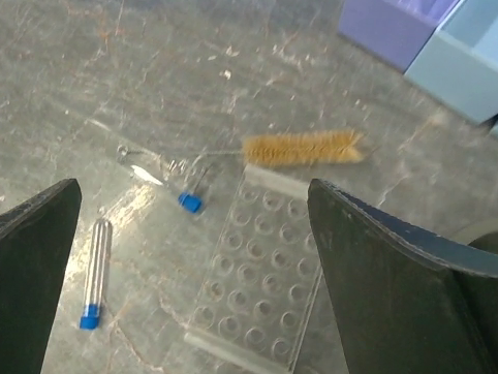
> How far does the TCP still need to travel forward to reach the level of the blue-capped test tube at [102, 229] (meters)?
Estimated 0.080 m.
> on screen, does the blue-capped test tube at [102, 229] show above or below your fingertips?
In the photo, the blue-capped test tube at [102, 229] is below the fingertips.
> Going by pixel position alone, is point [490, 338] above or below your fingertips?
Point [490, 338] appears below the fingertips in the photo.
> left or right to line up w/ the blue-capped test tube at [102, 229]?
Left.
